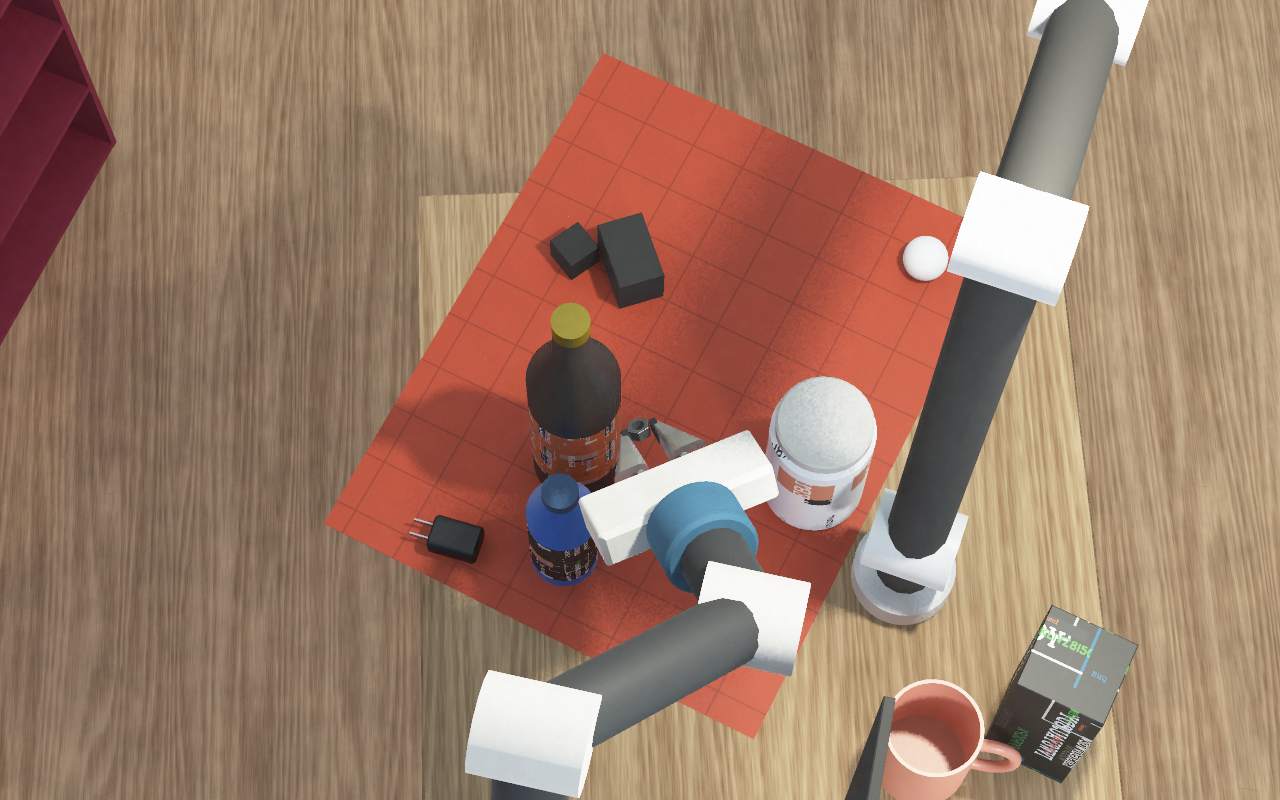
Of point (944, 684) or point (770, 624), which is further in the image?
point (944, 684)

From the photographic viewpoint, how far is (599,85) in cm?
228.1

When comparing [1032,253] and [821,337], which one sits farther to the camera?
[821,337]

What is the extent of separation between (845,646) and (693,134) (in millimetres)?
498

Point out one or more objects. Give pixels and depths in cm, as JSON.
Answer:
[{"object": "nut", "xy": [635, 431], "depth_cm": 185.1}, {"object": "charger", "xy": [453, 538], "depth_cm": 209.3}]

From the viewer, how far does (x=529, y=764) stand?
1.503 metres

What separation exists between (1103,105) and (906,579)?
4.597ft

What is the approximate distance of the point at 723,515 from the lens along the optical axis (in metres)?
1.723

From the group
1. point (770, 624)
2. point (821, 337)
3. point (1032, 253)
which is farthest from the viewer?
point (821, 337)

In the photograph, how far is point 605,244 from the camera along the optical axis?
2.170 metres

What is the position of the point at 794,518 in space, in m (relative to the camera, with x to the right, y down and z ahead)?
(0.131, 0.100, 2.100)

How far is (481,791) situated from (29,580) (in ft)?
3.752

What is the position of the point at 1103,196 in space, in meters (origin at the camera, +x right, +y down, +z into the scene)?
(0.597, -0.262, 3.201)

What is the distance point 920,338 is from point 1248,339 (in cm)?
107.3

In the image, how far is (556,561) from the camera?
2.042 meters

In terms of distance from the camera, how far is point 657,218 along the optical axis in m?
2.231

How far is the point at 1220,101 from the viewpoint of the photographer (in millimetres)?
3253

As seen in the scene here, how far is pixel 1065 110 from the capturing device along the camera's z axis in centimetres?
159.7
